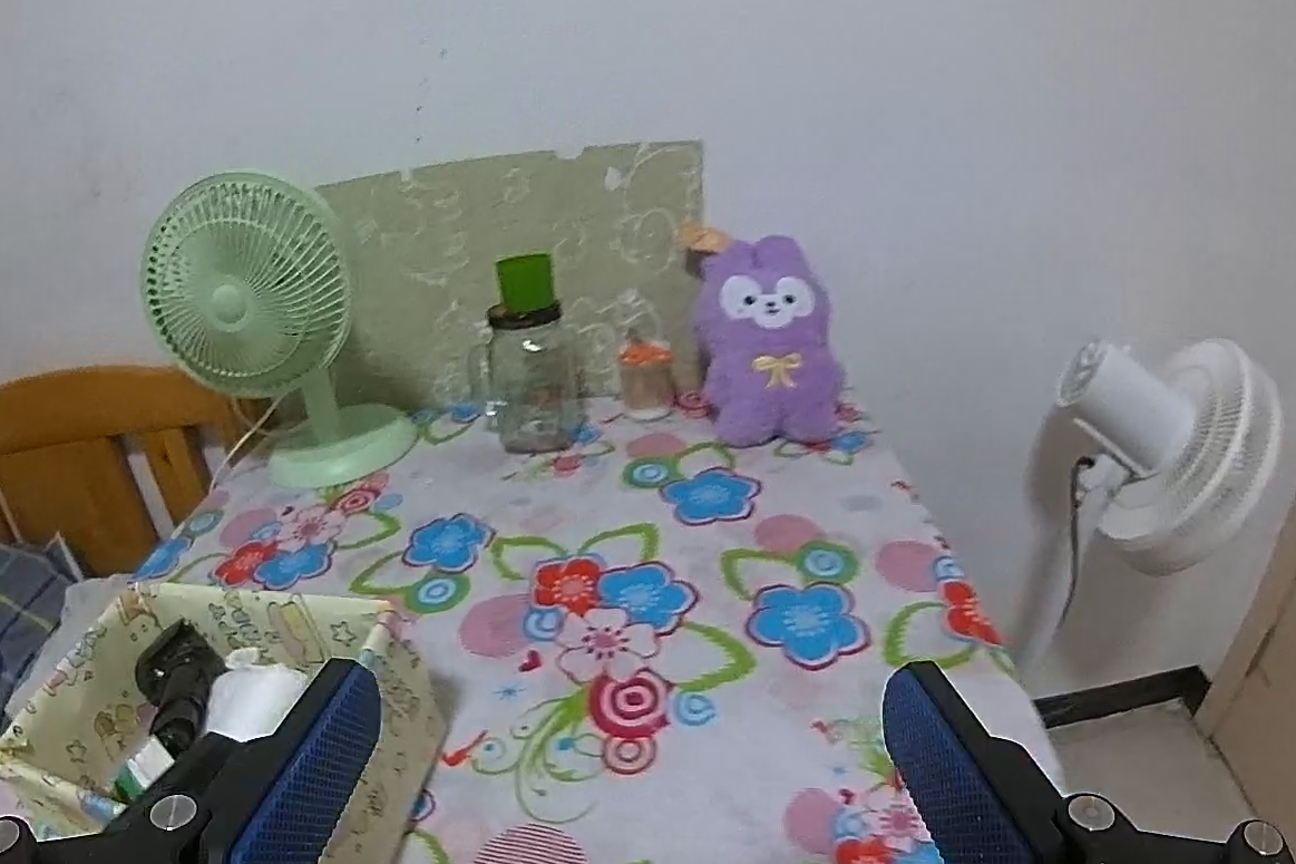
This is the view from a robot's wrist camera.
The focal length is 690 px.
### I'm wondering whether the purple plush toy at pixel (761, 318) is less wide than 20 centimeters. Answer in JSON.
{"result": true}

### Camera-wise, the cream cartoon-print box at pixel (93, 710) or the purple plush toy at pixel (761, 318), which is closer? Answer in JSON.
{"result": "cream cartoon-print box"}

